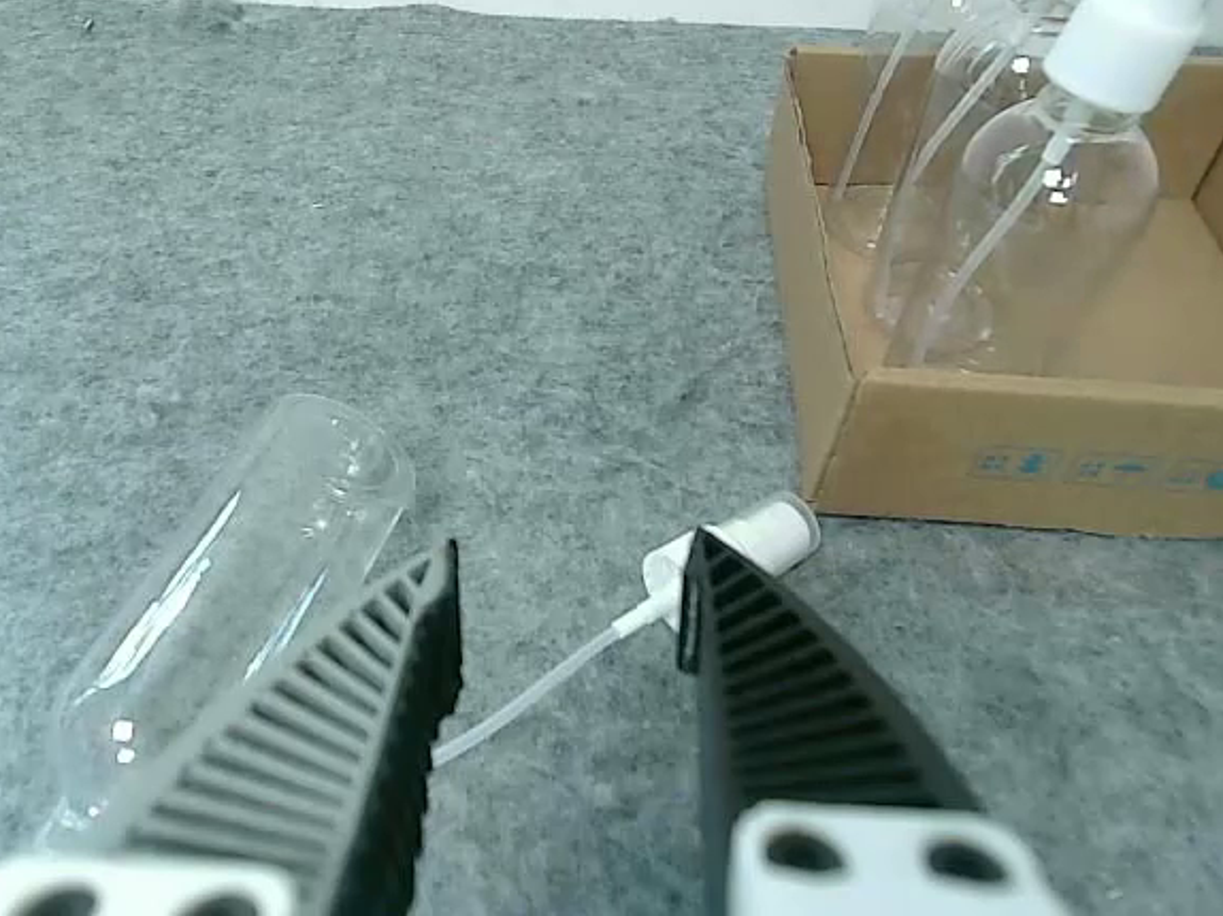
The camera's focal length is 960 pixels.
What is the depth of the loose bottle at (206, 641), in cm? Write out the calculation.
Physical size ≈ 12.9 cm
Edges: (60, 843), (368, 419)
Size in pixels = sqrt((368 - 60)^2 + (843 - 419)^2) = 524 px
Distance from the camera = focal length * physical size / size in pixels = 960 * 12.9 / 524 = 23.6 cm
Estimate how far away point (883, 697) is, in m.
0.096
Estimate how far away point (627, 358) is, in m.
0.305
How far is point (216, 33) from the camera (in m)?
0.442
